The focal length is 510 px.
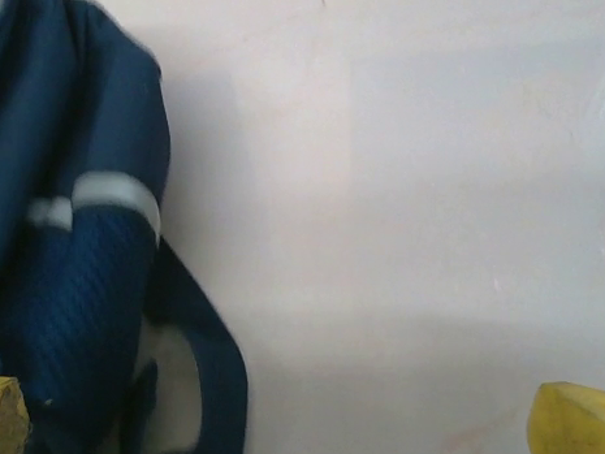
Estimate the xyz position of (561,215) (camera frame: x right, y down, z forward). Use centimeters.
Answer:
(10.9, -0.5, 22.2)

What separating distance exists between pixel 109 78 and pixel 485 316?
0.173 meters

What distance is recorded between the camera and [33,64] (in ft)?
0.626

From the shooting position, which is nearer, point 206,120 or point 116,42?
point 116,42

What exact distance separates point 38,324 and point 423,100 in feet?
0.721

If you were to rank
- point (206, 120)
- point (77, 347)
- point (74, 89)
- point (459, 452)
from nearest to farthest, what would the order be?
point (77, 347) → point (459, 452) → point (74, 89) → point (206, 120)

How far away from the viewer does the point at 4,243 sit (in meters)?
0.151

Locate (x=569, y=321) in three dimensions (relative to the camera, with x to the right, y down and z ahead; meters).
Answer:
(0.096, 0.034, 0.190)

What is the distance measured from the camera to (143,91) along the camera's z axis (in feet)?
0.651

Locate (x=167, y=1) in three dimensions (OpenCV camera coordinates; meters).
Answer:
(-0.106, -0.176, 0.389)

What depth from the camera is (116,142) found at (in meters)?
0.177

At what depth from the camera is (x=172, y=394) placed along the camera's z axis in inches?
7.04

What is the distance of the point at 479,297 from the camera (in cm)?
19.9

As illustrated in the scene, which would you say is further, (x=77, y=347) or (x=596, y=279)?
(x=596, y=279)

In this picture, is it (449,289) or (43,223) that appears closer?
(43,223)

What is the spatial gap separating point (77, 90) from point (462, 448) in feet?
0.635

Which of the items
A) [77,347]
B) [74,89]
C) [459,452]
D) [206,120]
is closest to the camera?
[77,347]

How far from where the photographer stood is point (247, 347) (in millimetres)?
191

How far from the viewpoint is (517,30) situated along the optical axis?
1.042 ft

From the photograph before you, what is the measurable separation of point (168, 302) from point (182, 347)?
0.069 feet

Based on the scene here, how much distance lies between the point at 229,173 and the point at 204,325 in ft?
0.290

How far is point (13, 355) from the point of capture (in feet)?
0.422

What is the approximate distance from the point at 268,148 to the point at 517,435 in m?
0.167
